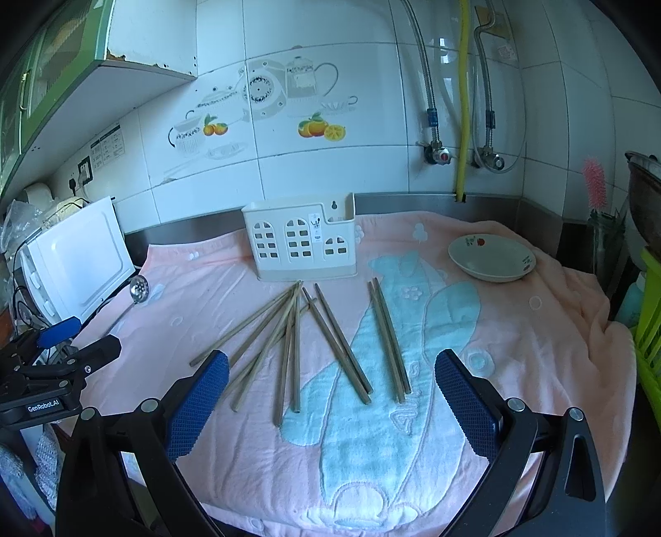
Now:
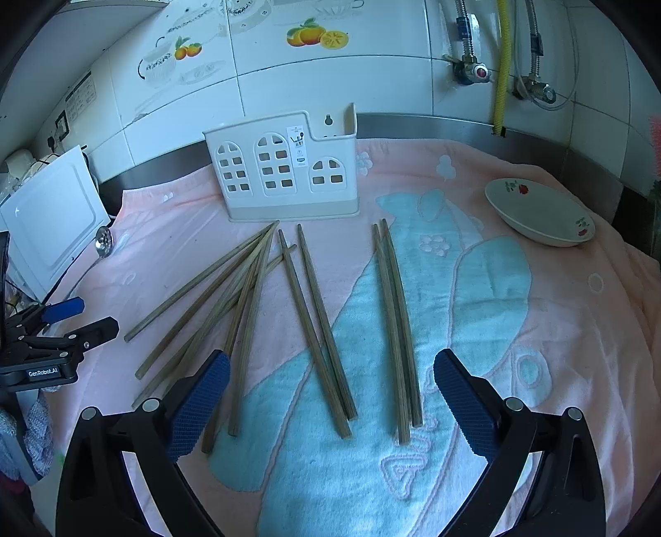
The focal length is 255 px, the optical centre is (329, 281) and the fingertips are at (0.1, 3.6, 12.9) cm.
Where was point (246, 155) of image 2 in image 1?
[276, 232]
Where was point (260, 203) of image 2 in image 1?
[285, 267]
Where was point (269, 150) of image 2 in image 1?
[294, 229]
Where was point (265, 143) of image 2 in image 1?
[292, 224]
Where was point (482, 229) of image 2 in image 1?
[446, 278]
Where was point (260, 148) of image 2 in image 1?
[288, 228]
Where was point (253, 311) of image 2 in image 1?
[297, 340]
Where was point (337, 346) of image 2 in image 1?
[355, 356]
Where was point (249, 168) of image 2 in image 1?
[278, 241]
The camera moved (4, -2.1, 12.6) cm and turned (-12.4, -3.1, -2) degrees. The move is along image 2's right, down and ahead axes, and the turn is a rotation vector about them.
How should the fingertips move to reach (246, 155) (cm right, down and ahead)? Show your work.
In image 1: (276, 232)
Lens distortion: too large to triangulate
Estimated depth ~ 27.3 cm
Right of the camera ~ -10.3 cm
Down from the camera ~ -15.4 cm
Offset = (right, down, depth) - fingertips = (-10.3, -15.4, 27.3) - (0.1, 3.6, 12.9) = (-10.4, -19.0, 14.4) cm
Would closing now pinch that exact spot? no
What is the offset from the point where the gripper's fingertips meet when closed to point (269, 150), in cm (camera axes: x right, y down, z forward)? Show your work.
In image 1: (294, 229)
Lens distortion: too large to triangulate
Estimated depth ~ 26.5 cm
Right of the camera ~ -7.1 cm
Down from the camera ~ -15.4 cm
Offset = (right, down, depth) - fingertips = (-7.1, -15.4, 26.5) - (0.1, 3.6, 12.9) = (-7.2, -19.0, 13.6) cm
Would closing now pinch that exact spot? no
